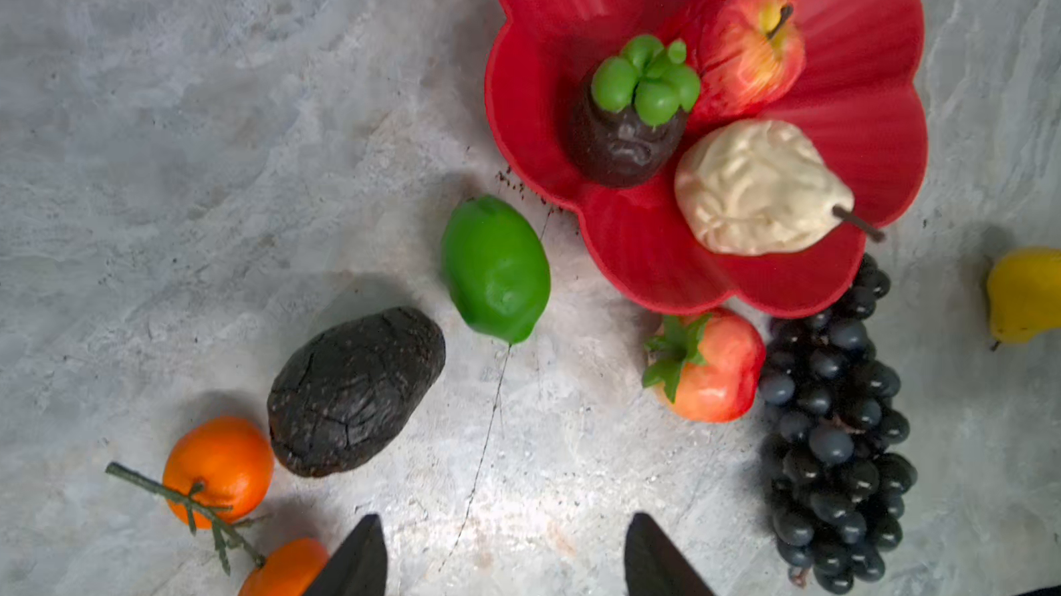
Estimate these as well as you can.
(1) To grab the red apple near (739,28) from the side while staying clear of the dark bumpy avocado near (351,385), approach from its right or left side, camera's view?
Solution: right
(2) Would the left arm have the shorter reach to the dark bumpy avocado, if arms stood at the photo's left and right edges?
Solution: yes
